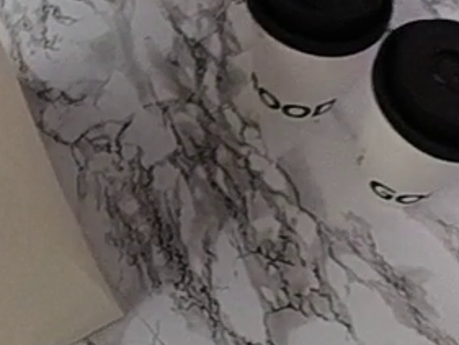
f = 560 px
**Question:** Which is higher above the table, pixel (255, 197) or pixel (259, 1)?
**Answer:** The one that's higher is pixel (259, 1).

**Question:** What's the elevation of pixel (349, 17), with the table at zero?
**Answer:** Pixel (349, 17) is 0.121 m above the table.

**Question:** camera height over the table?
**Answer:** The lens's height over the table is 0.349 m.

